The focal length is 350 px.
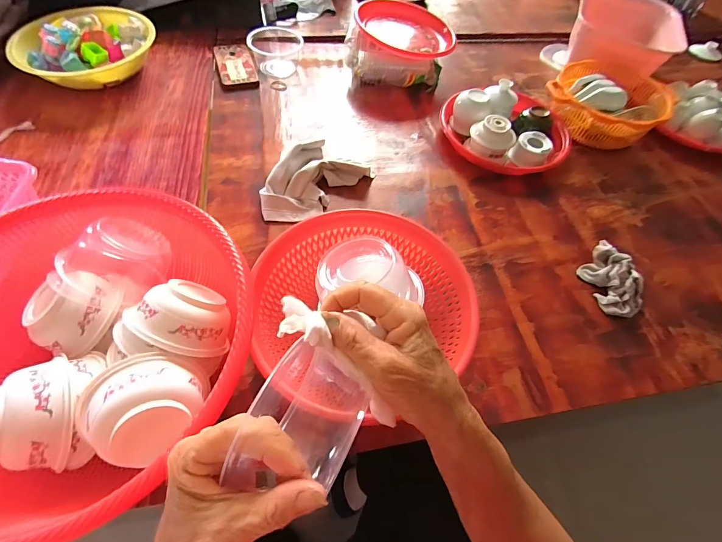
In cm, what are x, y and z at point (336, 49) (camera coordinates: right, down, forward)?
(-5.8, -53.8, 85.4)

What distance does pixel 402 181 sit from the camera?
0.628 meters

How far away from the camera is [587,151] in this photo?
71.1 centimetres

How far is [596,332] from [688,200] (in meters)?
0.350

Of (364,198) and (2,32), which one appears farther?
(2,32)

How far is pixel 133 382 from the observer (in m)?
0.317

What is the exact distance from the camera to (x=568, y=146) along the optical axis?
0.674 meters

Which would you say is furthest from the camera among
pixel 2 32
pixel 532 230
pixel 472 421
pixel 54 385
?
pixel 2 32

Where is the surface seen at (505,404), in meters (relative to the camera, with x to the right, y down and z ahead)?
(0.182, 0.168, 0.442)

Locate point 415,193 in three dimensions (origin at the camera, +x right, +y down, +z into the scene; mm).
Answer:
(95, -136, 615)

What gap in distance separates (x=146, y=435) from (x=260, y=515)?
0.182 metres

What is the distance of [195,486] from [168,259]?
1.052ft

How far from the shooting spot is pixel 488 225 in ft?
1.935

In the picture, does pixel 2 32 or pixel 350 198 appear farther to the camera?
pixel 2 32

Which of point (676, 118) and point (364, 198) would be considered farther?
point (676, 118)

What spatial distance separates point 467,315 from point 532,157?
1.330 feet

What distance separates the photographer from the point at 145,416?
0.312 meters

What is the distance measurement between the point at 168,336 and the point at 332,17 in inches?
36.22

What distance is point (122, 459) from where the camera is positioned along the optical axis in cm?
30.0

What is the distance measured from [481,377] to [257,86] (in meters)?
0.714

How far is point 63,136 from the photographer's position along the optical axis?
633 millimetres

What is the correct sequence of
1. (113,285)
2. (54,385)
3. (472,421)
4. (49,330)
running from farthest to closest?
(113,285) > (49,330) > (54,385) > (472,421)

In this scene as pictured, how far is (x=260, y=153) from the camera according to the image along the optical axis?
0.638m
